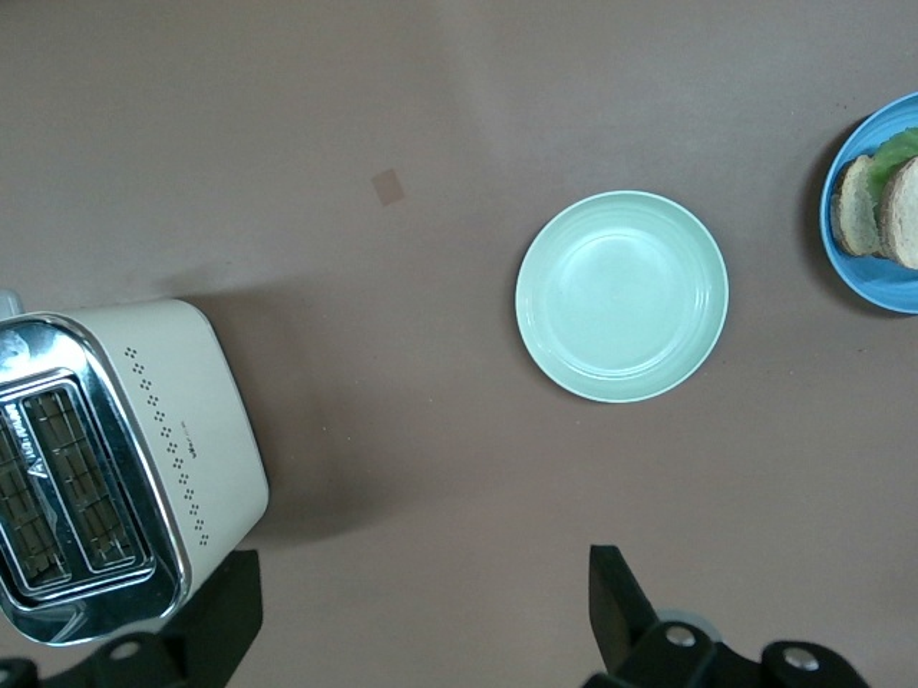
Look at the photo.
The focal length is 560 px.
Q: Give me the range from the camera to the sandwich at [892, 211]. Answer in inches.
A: ~18.9 in.
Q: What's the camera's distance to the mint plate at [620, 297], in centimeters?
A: ~53.5 cm.
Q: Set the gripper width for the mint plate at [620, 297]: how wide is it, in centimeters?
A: ~19.9 cm.
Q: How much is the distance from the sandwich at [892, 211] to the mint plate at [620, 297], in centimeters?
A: ~24.0 cm.
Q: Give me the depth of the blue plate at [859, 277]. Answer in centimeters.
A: ~52.2 cm.
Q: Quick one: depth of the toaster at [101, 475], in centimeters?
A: ~40.3 cm.
